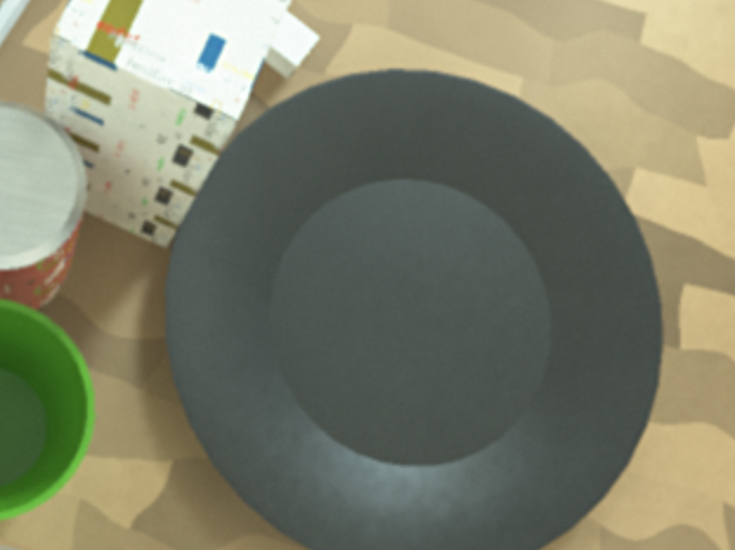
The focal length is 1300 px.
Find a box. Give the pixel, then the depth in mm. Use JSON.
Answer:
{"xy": [166, 46], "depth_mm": 433}

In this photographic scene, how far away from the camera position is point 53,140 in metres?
0.489

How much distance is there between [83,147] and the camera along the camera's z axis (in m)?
0.519

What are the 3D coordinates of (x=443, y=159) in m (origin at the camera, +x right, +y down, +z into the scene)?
(0.036, -0.057, 0.655)

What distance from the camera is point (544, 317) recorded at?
658 millimetres

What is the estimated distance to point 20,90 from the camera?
613 millimetres

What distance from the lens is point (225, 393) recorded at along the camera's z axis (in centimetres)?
59.8

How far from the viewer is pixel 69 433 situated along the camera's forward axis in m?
0.527

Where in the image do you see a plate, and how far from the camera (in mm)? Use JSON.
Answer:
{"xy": [414, 324], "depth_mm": 639}

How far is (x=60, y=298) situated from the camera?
598 millimetres

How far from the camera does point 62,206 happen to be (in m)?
0.485
